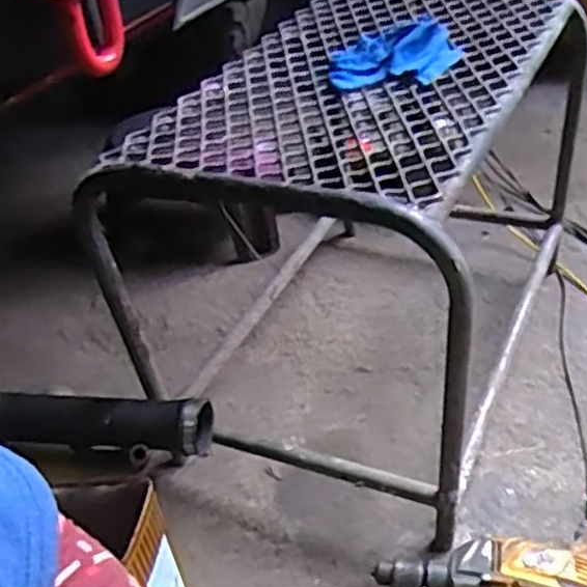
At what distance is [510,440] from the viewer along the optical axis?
105.0cm

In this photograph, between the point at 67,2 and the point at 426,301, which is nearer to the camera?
the point at 67,2

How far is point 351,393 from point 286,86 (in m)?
0.508

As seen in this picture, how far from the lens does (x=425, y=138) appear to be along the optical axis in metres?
0.745

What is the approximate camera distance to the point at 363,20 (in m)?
1.053

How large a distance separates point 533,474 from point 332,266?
0.620 meters

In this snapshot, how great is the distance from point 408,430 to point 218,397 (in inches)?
12.59

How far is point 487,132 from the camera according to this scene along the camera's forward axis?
2.516ft

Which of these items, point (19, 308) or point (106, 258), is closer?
point (106, 258)

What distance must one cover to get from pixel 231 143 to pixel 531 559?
589 millimetres

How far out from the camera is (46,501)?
0.952 feet

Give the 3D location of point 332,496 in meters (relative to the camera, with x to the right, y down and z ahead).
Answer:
(0.055, 0.286, 1.004)

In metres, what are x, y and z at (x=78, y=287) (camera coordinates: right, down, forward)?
(-0.407, -0.009, 1.440)

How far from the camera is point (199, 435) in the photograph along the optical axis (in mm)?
968

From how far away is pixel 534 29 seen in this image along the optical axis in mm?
975

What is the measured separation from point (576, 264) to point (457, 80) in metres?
0.645

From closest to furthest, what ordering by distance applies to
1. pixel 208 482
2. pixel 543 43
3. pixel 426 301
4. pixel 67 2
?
pixel 67 2
pixel 543 43
pixel 208 482
pixel 426 301

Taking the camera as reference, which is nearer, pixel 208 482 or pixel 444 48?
pixel 444 48

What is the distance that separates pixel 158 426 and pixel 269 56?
0.509 metres

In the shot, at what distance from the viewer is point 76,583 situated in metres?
0.304

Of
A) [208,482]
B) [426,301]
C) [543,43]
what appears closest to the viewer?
[543,43]

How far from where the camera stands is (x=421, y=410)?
43.72 inches

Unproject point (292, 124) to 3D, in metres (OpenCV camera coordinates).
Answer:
(0.001, -0.187, 0.820)
